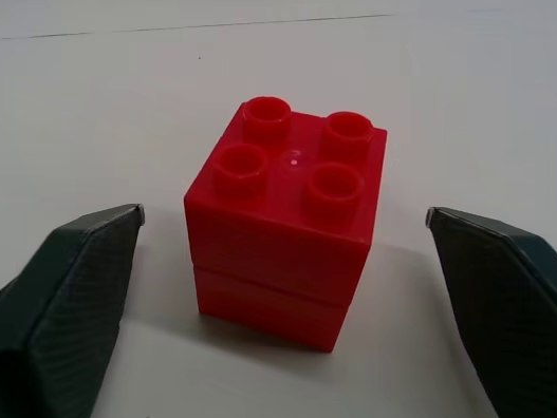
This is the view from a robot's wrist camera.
### Which is the more distant of the red brick at pixel (286, 227) and pixel (434, 230)?
Pixel (434, 230).

### Tell me how far into the scene pixel (142, 334) sits, measured from the camera.
9 cm.

### how far apart pixel (351, 400) and the red brick at pixel (286, 227)
4 cm.

### What distance separates pixel (289, 327) from the camera?
8 cm.

